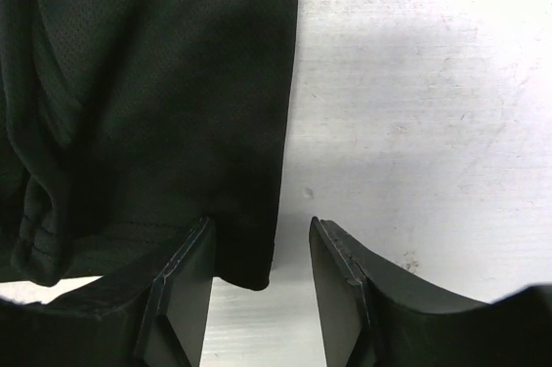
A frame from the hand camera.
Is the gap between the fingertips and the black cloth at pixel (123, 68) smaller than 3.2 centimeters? no
